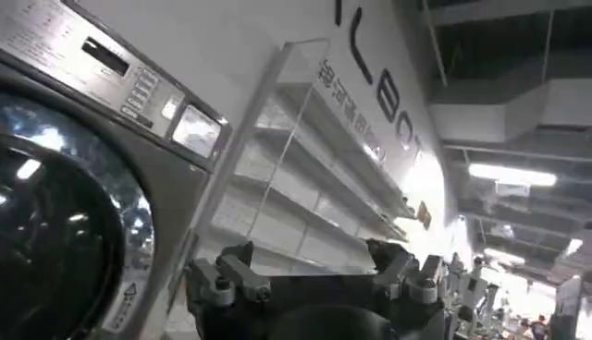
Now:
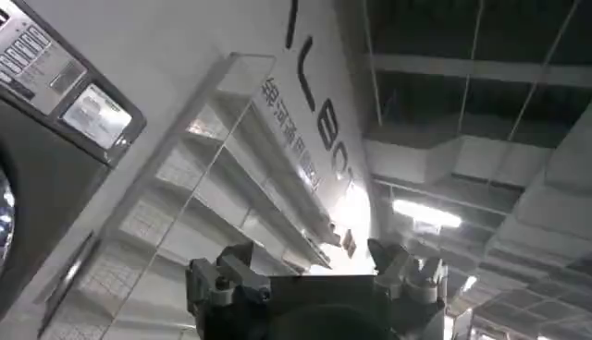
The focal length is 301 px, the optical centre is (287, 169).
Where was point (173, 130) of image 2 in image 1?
[244, 128]
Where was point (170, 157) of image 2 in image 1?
[245, 153]
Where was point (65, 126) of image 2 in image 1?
[175, 144]
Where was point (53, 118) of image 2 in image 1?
[166, 140]
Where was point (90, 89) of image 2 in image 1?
[188, 109]
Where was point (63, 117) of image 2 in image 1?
[173, 137]
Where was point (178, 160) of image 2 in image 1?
[251, 155]
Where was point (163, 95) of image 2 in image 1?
[230, 97]
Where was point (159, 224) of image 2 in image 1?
[245, 217]
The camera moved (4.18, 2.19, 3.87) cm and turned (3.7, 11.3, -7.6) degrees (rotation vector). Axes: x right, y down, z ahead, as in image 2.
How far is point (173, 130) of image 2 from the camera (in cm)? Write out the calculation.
In image 1: (244, 128)
Lens distortion: small
With the camera's turn undone = (244, 128) rotated by (-3.7, -11.3, 7.6) degrees = (186, 137)
Shift in x = 186 - 173 = 13 px
Pixels from centre = 186 - 287 = -101 px
Depth = (focal length × move right - pixels from centre × move ahead) / shift = (301 × 4.18 - (-101) × 3.87) / 13 = (1258.18 - (-390.87)) / 13 = 1649.05 / 13 = 126.8 cm
